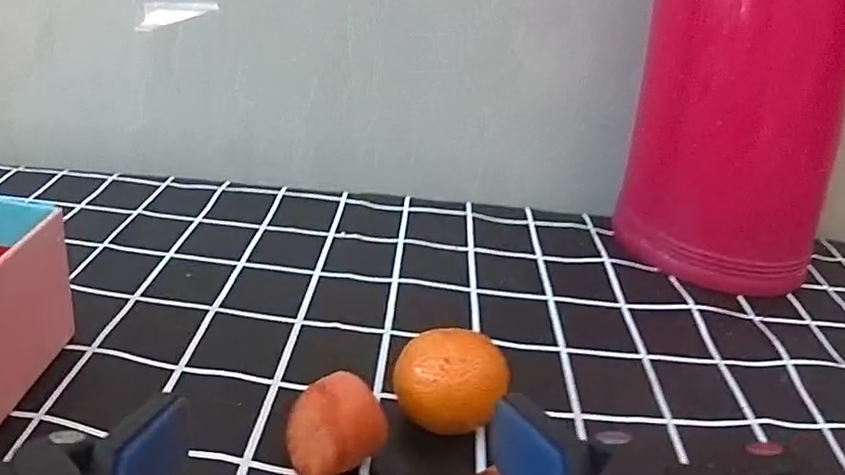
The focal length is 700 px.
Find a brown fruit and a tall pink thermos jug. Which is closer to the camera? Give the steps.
Brown fruit: at (337, 422), depth ~ 20.8 cm
Tall pink thermos jug: at (760, 36), depth ~ 30.7 cm
Compare the depths: 20.8 < 30.7
Closer to the camera: brown fruit
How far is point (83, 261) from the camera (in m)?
0.344
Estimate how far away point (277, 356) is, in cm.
27.9
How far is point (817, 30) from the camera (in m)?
0.294
